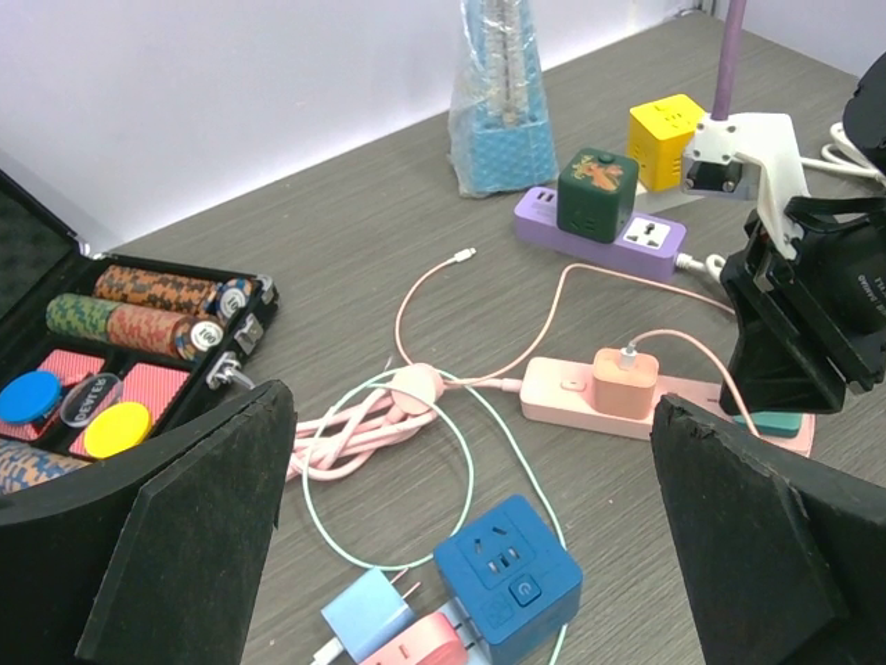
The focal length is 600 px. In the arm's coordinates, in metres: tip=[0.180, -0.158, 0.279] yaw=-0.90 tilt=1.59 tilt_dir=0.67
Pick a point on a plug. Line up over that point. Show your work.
Plug: pixel (512, 575)
Where the gripper would land: (517, 625)
Offset right in the image ≈ -0.001 m
Offset up in the image ≈ 0.024 m
Image right, in the arm's axes = (cos(yaw), sin(yaw)) = (cos(-0.90), sin(-0.90)) = (0.622, -0.783)
Image up, in the arm's axes = (-sin(yaw), cos(yaw)) = (0.783, 0.622)
Move = offset right * image right + offset up * image up = -0.001 * (0.622, -0.783) + 0.024 * (0.783, 0.622) = (0.018, 0.016) m
Target = tip + move = (0.180, -0.158) + (0.018, 0.016) = (0.198, -0.142) m
Length of the move = sqrt(0.018^2 + 0.016^2) = 0.024 m
Already lined up (within 0.02 m)? 0.024 >= 0.02, so no
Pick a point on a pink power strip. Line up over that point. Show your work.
Pink power strip: pixel (557, 381)
Where the gripper would land: (517, 625)
Offset right in the image ≈ 0.034 m
Offset up in the image ≈ 0.186 m
Image right, in the arm's axes = (cos(yaw), sin(yaw)) = (cos(-0.90), sin(-0.90)) = (0.622, -0.783)
Image up, in the arm's axes = (-sin(yaw), cos(yaw)) = (0.783, 0.622)
Move = offset right * image right + offset up * image up = 0.034 * (0.622, -0.783) + 0.186 * (0.783, 0.622) = (0.167, 0.089) m
Target = tip + move = (0.180, -0.158) + (0.167, 0.089) = (0.347, -0.069) m
Length of the move = sqrt(0.167^2 + 0.089^2) = 0.189 m
Already lined up (within 0.02 m)? 0.189 >= 0.02, so no
